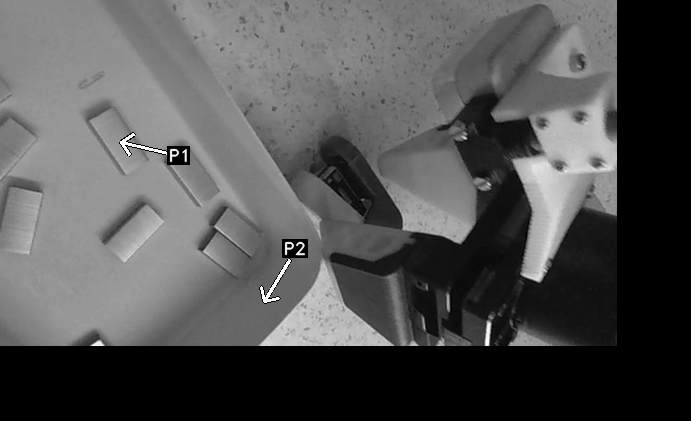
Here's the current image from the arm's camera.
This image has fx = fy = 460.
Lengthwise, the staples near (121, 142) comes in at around 3 centimetres.
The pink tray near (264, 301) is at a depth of 22 centimetres.
